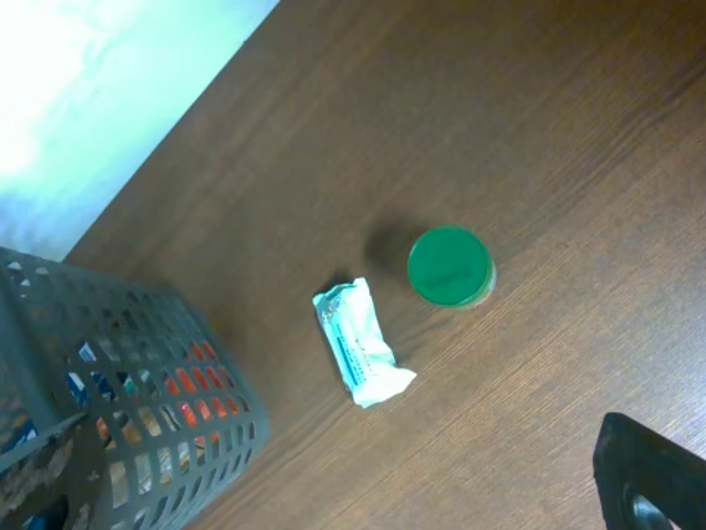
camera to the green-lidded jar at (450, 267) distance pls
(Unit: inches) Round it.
15 inches.
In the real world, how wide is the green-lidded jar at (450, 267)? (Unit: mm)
69 millimeters.
